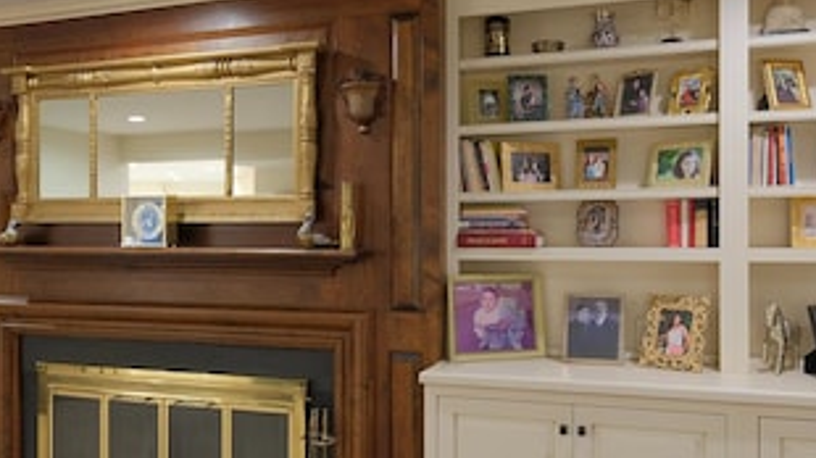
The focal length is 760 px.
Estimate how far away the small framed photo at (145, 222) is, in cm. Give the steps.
Endpoints: (145, 195), (145, 248)
Actual size: about 22.7 cm
Size in the image = 248 - 195 = 53 px
Depth = focal length * actual size / size in the image = 760 * 22.7 / 53 = 325.5 cm
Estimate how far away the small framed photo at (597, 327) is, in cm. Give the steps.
Endpoints: (593, 295), (593, 360)
Actual size: about 25.5 cm
Size in the image = 360 - 295 = 65 px
Depth = focal length * actual size / size in the image = 760 * 25.5 / 65 = 298.2 cm
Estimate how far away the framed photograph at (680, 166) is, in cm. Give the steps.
Endpoints: (647, 163), (714, 163)
Actual size: about 26.0 cm
Size in the image = 714 - 647 = 67 px
Depth = focal length * actual size / size in the image = 760 * 26.0 / 67 = 294.9 cm
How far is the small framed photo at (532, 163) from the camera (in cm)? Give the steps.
Endpoints: (500, 166), (557, 166)
Actual size: about 23.2 cm
Size in the image = 557 - 500 = 57 px
Depth = focal length * actual size / size in the image = 760 * 23.2 / 57 = 309.3 cm
